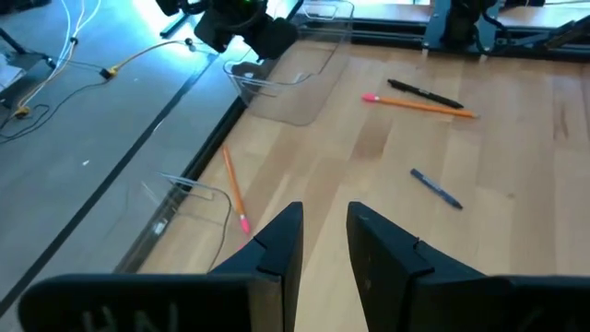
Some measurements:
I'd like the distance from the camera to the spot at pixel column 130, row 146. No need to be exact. Its depth is about 188 cm.
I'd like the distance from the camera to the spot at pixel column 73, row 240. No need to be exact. Its depth is about 154 cm.
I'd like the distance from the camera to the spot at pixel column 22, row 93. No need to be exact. Its depth is about 250 cm.
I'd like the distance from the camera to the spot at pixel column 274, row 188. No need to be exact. Its depth is about 49 cm.
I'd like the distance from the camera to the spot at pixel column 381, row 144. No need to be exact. Its depth is about 50 cm.
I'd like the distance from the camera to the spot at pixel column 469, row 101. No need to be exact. Its depth is about 52 cm.
